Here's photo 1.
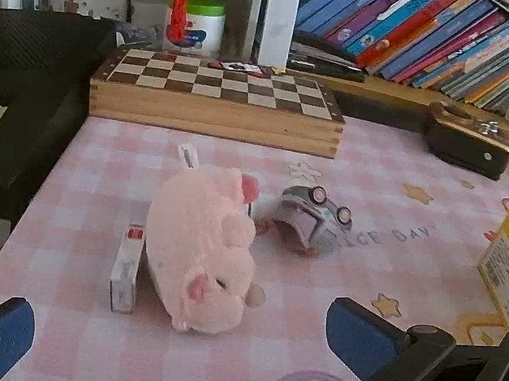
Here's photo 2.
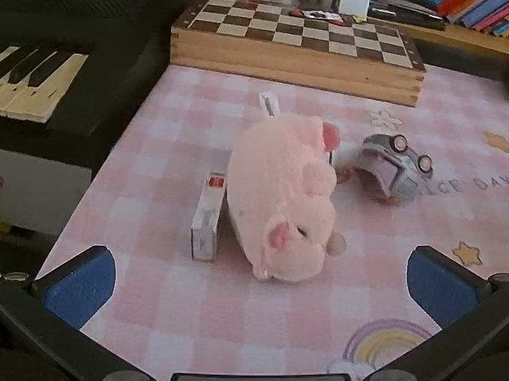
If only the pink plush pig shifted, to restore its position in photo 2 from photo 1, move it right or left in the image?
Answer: right
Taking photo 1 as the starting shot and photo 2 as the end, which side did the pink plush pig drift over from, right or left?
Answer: left
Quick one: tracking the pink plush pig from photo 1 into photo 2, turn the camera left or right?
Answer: right
